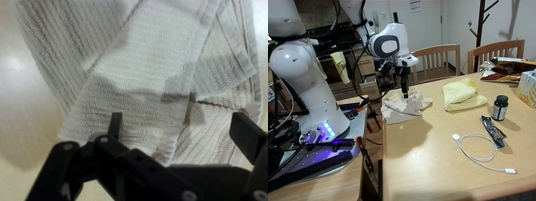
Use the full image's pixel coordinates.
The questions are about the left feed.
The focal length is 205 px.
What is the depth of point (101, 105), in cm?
22.8
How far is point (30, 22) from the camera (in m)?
0.211
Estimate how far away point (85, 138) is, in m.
0.232
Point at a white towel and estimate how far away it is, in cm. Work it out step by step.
Pixel: (146, 78)
Endpoints: (46, 82), (259, 82)
Size in pixels = 259 − 46 = 213 px
Real size ≈ 23.6 cm
Distance from the camera = focal length × real size / size in pixels = 205 × 23.6 / 213 = 22.7 cm
